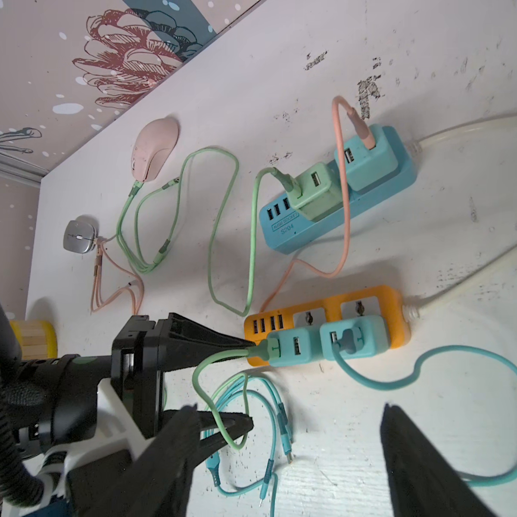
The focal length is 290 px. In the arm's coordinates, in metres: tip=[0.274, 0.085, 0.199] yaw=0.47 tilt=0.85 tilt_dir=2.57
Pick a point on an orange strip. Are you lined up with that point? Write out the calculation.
Orange strip: at (371, 300)
Spot straight below the gripper: (400, 367)
Offset right in the picture ≈ -0.013 m
Offset up in the picture ≈ 0.052 m
Picture right, in the arm's axes = (cos(yaw), sin(yaw)) = (cos(0.47), sin(0.47)) = (0.892, 0.453)
Picture up, in the arm's axes = (-sin(yaw), cos(yaw)) = (-0.453, 0.892)
Move = offset right * picture right + offset up * picture up = -0.013 * (0.892, 0.453) + 0.052 * (-0.453, 0.892) = (-0.035, 0.040) m
New position = tip + move = (0.274, 0.085) + (-0.035, 0.040) = (0.239, 0.125) m
Distance to move = sqrt((-0.035)^2 + 0.040^2) = 0.053 m
Lined up (within 0.02 m)? 0.053 >= 0.02, so no
